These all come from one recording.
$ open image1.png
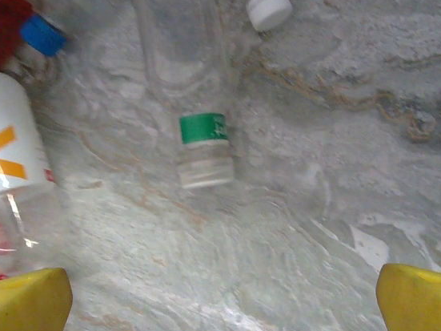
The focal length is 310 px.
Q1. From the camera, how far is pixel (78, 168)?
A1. Approx. 0.283 metres.

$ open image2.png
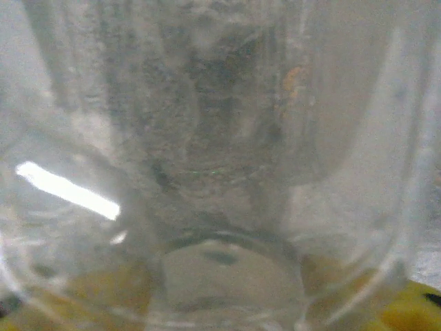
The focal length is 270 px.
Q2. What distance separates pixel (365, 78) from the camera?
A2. Approx. 0.080 metres.

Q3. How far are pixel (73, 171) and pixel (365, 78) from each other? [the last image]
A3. Approx. 0.090 metres.

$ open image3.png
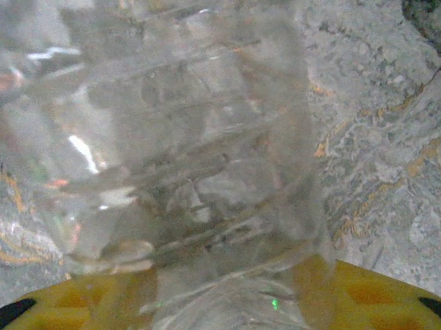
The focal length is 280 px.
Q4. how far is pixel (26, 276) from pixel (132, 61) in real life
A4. Approx. 0.084 metres.

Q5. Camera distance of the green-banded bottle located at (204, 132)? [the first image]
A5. Approx. 0.214 metres.

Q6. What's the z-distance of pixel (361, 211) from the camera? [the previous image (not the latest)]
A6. Approx. 0.095 metres.

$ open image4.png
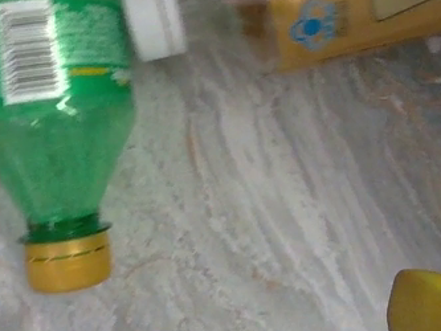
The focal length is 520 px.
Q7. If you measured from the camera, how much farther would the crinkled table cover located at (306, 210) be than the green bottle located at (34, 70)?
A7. Approx. 0.071 metres.

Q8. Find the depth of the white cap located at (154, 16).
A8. Approx. 0.166 metres.

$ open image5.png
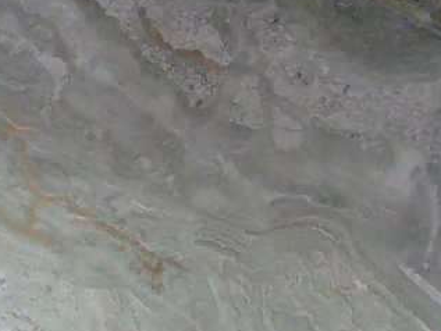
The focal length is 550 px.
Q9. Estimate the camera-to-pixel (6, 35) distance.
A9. Approx. 0.203 metres.

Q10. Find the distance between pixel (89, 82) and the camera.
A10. Approx. 0.204 metres.

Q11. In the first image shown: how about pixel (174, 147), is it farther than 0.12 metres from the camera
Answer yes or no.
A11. Yes.

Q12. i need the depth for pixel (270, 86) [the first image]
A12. Approx. 0.253 metres.

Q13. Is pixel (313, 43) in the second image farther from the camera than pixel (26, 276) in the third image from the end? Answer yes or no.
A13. No.

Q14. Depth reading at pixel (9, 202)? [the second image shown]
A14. Approx. 0.078 metres.

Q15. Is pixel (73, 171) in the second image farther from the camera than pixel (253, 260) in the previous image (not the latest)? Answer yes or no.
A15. No.

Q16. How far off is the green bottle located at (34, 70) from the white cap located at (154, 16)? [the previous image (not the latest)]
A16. Approx. 0.043 metres.

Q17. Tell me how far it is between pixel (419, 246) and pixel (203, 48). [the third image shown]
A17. Approx. 0.099 metres.

